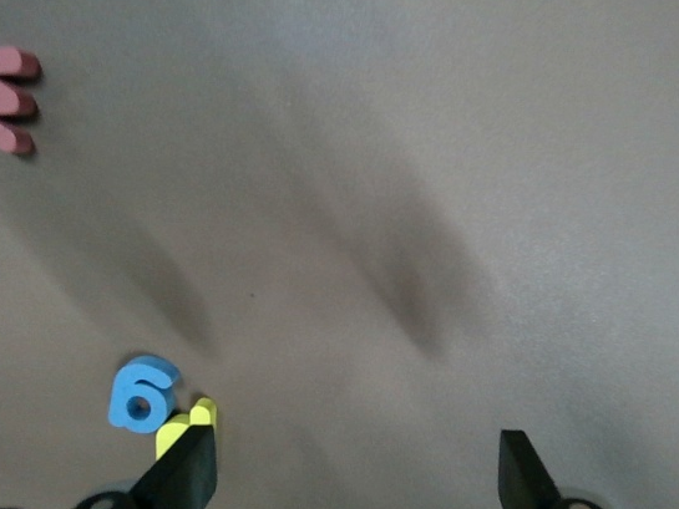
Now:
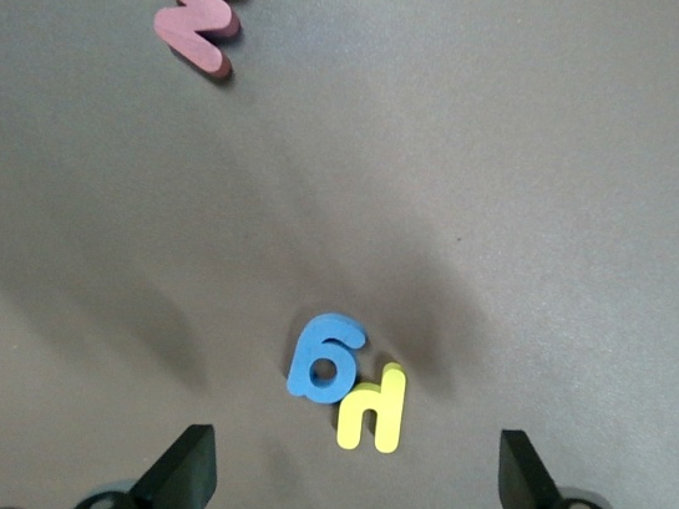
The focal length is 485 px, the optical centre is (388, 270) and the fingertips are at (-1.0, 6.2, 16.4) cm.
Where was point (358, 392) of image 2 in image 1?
[170, 425]
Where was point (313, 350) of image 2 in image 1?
[127, 389]
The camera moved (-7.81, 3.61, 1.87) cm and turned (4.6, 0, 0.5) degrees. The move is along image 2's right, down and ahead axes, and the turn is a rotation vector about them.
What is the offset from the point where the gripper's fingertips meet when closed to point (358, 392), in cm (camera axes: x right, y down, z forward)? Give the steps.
Same point in image 1: (170, 425)
Lens distortion: small
Corrected for the turn = (170, 425) rotated by (-4.6, 0, -0.5) degrees = (165, 471)
Parallax in x = 165 − 358 = -193 px
Pixels from centre = 165 − 388 = -223 px
Depth = (focal length × move right − pixels from centre × move ahead) / parallax = (485 × (-7.81) − (-223) × 1.87) / (-193) = (-3787.85 − (-417.01)) / (-193) = -3370.84 / (-193) = 17.5 cm
Right of the camera = (x − centre x) × depth / focal length = (358 − 388) × 17.5 / 485 = -1.1 cm
Down from the camera = (y − centre y) × depth / focal length = (392 − 270) × 17.5 / 485 = 4.4 cm
Offset = (right, down, depth) − fingertips = (-1.1, 4.4, 17.5) − (-1.0, 6.2, 16.4) = (-0.1, -1.8, 1.1) cm
Would the fingertips close on that exact spot? maybe
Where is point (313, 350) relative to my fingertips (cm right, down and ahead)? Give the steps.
Same point in image 1: (127, 389)
Lens distortion: small
Corrected for the turn = (127, 389) rotated by (-4.6, 0, -0.5) degrees = (122, 434)
Parallax in x = 122 − 313 = -191 px
Pixels from centre = 122 − 388 = -266 px
Depth = (focal length × move right − pixels from centre × move ahead) / parallax = (485 × (-7.81) − (-266) × 1.87) / (-191) = (-3787.85 − (-497.42)) / (-191) = -3290.43 / (-191) = 17.2 cm
Right of the camera = (x − centre x) × depth / focal length = (313 − 388) × 17.2 / 485 = -2.7 cm
Down from the camera = (y − centre y) × depth / focal length = (350 − 270) × 17.2 / 485 = 2.8 cm
Offset = (right, down, depth) − fingertips = (-2.7, 2.8, 17.2) − (-1.0, 6.2, 16.4) = (-1.7, -3.4, 0.8) cm
Would the fingertips close on that exact spot? no
